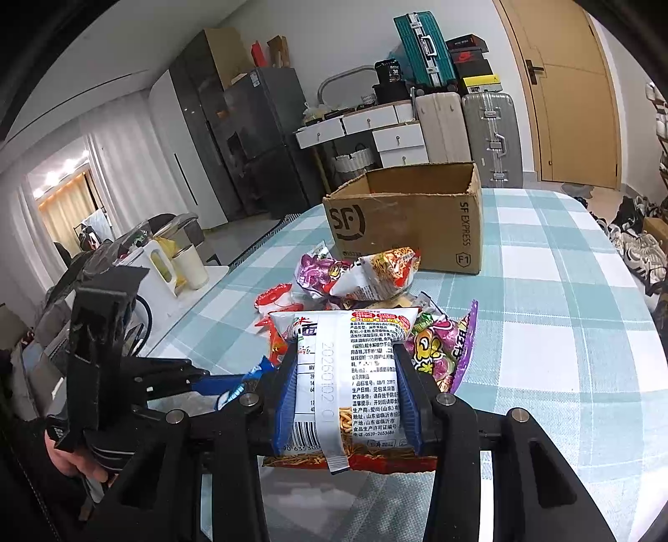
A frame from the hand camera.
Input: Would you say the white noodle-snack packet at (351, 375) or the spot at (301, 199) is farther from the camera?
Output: the spot at (301, 199)
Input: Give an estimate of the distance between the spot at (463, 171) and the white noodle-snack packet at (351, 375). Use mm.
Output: 400 millimetres
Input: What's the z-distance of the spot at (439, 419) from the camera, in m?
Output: 0.069 metres
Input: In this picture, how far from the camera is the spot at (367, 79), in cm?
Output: 173.1 centimetres
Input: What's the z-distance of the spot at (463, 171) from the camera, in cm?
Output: 36.3 centimetres
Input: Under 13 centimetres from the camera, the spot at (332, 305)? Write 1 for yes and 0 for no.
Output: 0
